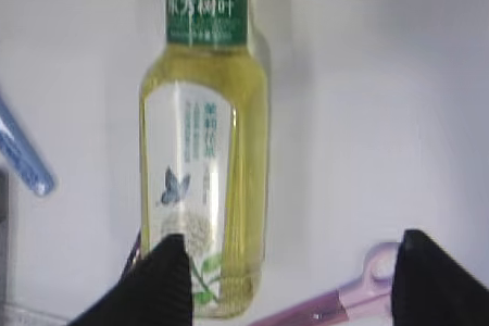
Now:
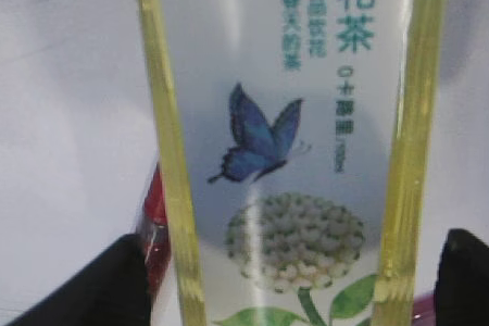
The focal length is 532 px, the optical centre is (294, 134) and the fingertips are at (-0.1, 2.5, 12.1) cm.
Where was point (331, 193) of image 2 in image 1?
[202, 213]
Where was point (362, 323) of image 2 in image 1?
[215, 277]
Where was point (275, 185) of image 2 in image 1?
[180, 207]
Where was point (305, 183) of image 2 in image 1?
[191, 207]
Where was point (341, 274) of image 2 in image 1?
[206, 250]
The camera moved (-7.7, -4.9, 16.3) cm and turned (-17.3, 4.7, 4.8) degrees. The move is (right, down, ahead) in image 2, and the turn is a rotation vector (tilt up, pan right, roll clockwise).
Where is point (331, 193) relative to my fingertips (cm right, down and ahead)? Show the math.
Same point in image 1: (202, 213)
Lens distortion: small
Without the rotation = (202, 213) rotated by (17.3, -4.7, -4.8) degrees = (156, 61)
Parallax in x = 156 − 331 = -175 px
Pixels from centre = 156 − 294 = -138 px
Depth = (focal length × move right − pixels from centre × move ahead) / parallax = (532 × (-7.7) − (-138) × 16.3) / (-175) = (-4096.4 − (-2249.4)) / (-175) = -1847 / (-175) = 10.6 cm
Right of the camera = (x − centre x) × depth / focal length = (331 − 294) × 10.6 / 532 = 0.7 cm
Down from the camera = (y − centre y) × depth / focal length = (193 − 134) × 10.6 / 532 = 1.2 cm
From the fingertips = (right, down, depth) − fingertips = (0.7, 1.2, 10.6) − (-0.1, 2.5, 12.1) = (0.8, -1.3, -1.5) cm
Is that point where the fingertips would close? no
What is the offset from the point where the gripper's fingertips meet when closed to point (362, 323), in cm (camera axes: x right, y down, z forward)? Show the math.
Same point in image 1: (215, 277)
Lens distortion: small
Without the rotation = (215, 277) rotated by (17.3, -4.7, -4.8) degrees = (179, 122)
Parallax in y = 122 − 323 = -201 px
Pixels from centre = 122 − 134 = -12 px
Depth = (focal length × move down − pixels from centre × move ahead) / parallax = (532 × (-4.9) − (-12) × 16.3) / (-201) = (-2606.8 − (-195.6)) / (-201) = -2411.2 / (-201) = 12.0 cm
Right of the camera = (x − centre x) × depth / focal length = (362 − 294) × 12.0 / 532 = 1.5 cm
Down from the camera = (y − centre y) × depth / focal length = (323 − 134) × 12.0 / 532 = 4.3 cm
From the fingertips = (right, down, depth) − fingertips = (1.5, 4.3, 12.0) − (-0.1, 2.5, 12.1) = (1.6, 1.8, -0.1) cm
Is that point where the fingertips would close? maybe
